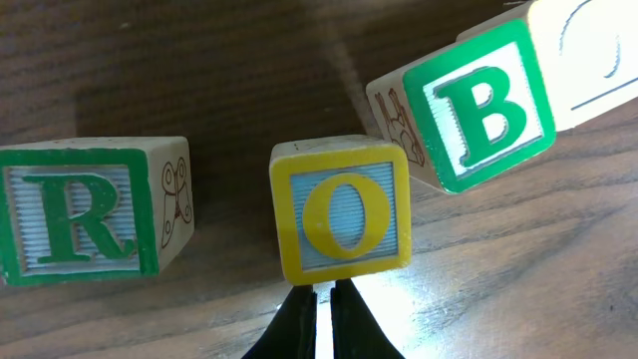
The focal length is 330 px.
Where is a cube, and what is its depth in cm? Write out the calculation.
Pixel: (462, 110)
Edges: (441, 50), (495, 174)
Apparent span = √((495 - 441)² + (174 - 50)²) = 135 px
Actual span ≈ 3.0 cm
Distance from the camera = focal length · actual span / apparent span = 330 · 3.0 / 135 = 7.3 cm
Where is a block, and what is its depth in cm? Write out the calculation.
Pixel: (340, 178)
Edges: (276, 215), (409, 199)
Apparent span = √((409 - 276)² + (215 - 199)²) = 134 px
Actual span ≈ 3.0 cm
Distance from the camera = focal length · actual span / apparent span = 330 · 3.0 / 134 = 7.4 cm
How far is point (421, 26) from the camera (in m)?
0.095
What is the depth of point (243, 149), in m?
0.095
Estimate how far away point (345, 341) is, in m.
0.063
